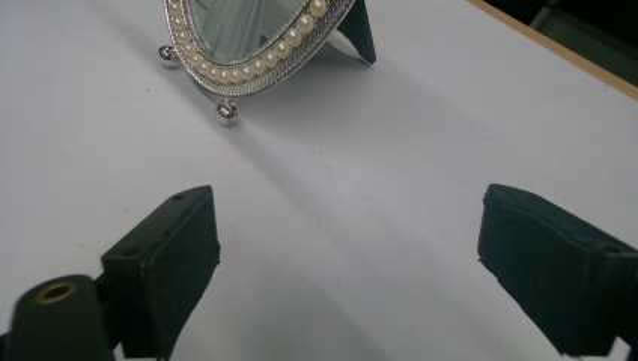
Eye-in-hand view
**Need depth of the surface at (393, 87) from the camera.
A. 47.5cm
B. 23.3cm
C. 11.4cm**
B

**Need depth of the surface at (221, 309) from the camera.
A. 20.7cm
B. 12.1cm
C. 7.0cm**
B

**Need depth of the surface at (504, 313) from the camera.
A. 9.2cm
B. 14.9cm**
B

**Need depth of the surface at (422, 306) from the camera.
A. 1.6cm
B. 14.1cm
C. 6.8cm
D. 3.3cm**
B

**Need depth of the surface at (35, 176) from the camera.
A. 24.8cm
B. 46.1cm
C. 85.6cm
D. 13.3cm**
D

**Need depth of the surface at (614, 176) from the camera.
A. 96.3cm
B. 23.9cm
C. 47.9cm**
B

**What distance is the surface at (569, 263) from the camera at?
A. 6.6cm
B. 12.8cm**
A

